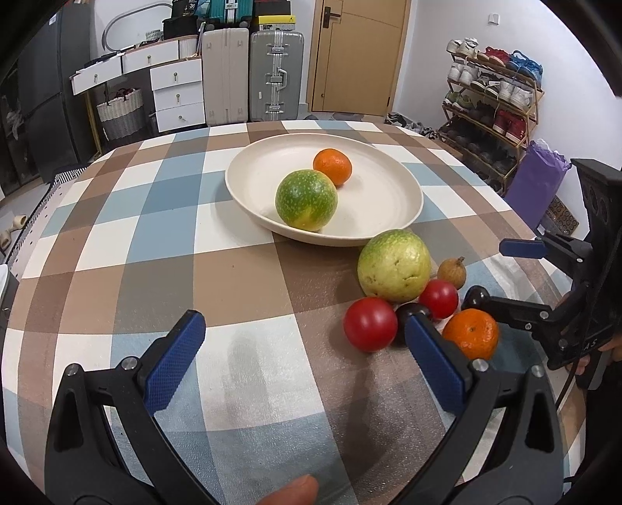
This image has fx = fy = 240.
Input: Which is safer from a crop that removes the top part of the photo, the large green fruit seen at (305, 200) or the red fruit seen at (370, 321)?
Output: the red fruit
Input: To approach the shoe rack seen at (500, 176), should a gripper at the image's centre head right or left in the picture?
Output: right
